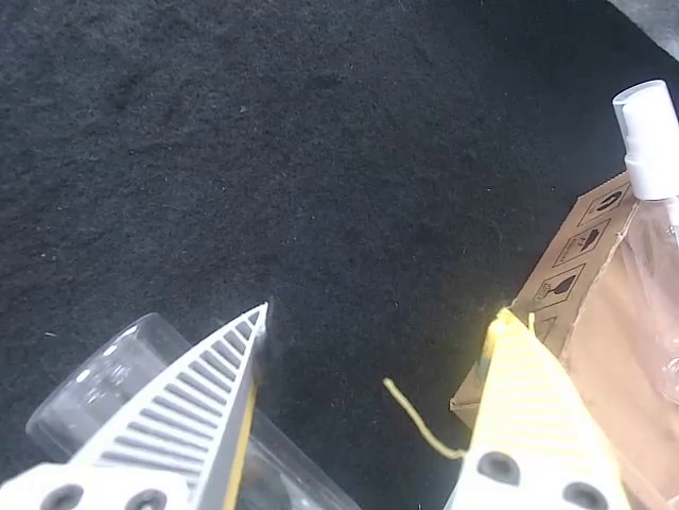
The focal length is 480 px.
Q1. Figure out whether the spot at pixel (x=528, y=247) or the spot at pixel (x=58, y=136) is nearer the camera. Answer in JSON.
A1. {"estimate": "spot at pixel (x=58, y=136)"}

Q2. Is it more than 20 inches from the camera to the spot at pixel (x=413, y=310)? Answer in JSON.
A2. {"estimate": false}

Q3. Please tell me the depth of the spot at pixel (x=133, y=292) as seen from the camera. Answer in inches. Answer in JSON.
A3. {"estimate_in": 6}

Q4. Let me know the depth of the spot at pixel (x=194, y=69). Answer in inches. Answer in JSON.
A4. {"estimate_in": 8}

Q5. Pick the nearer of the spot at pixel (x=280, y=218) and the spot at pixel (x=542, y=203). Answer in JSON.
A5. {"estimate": "spot at pixel (x=280, y=218)"}

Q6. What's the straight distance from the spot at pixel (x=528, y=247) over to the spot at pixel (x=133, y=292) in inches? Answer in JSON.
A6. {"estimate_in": 7}

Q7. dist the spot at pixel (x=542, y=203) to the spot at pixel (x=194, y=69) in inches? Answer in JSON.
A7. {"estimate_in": 7}

